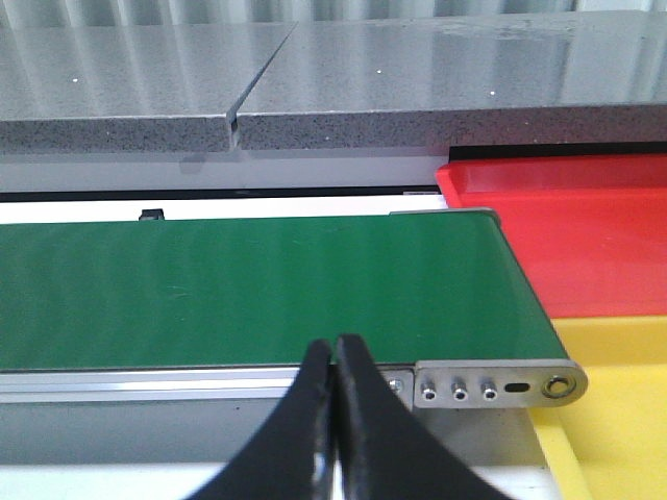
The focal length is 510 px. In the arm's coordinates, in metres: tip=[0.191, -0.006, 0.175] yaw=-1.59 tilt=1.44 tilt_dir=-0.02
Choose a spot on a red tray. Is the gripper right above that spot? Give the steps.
Red tray: pixel (584, 245)
Spot straight below the gripper: below the picture
Offset right in the picture ≈ 0.216 m
Offset up in the picture ≈ 0.314 m
Picture right, in the arm's axes = (cos(yaw), sin(yaw)) = (cos(-1.59), sin(-1.59)) = (-0.019, -1.000)
Picture up, in the arm's axes = (-sin(yaw), cos(yaw)) = (1.000, -0.019)
Move = offset right × picture right + offset up × picture up = 0.216 × (-0.019, -1.000) + 0.314 × (1.000, -0.019) = (0.310, -0.222) m
New position = tip + move = (0.191, -0.006) + (0.310, -0.222) = (0.501, -0.228) m
Length of the move = √(0.310² + (-0.222)²) = 0.381 m
Lined up (within 0.02 m)? 0.381 ≥ 0.02, so no
